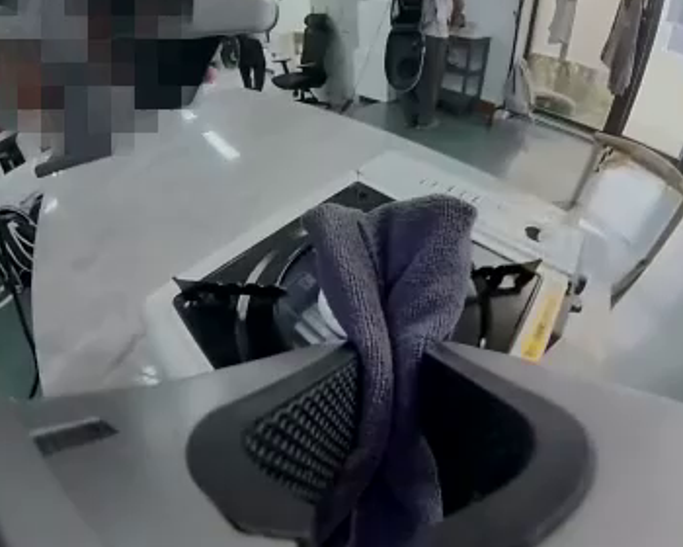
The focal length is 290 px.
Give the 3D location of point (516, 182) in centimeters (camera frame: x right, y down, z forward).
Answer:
(108.6, -53.5, 158.1)

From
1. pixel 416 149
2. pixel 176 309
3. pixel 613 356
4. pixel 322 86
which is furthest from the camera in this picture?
pixel 322 86

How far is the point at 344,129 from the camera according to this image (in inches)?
23.38

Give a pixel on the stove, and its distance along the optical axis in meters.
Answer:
(494, 239), 0.244 meters

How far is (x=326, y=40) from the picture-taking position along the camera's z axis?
2679 millimetres

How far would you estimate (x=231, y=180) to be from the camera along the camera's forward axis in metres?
0.483

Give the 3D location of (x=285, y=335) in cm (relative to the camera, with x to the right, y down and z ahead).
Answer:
(-3.8, 4.3, 21.1)

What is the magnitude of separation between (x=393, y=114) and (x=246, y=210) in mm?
2419

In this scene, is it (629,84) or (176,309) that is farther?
(629,84)

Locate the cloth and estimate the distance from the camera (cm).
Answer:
(399, 266), 8.4 cm

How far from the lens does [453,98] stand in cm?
209.9

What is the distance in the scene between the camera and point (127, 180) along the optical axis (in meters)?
0.515

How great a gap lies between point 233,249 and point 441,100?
264.0cm

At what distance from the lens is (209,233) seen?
40.0cm

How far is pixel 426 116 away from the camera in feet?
6.571

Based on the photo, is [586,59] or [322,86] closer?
[586,59]

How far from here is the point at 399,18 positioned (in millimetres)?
1472

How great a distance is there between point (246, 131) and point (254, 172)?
7.79 inches

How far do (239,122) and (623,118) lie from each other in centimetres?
278.5
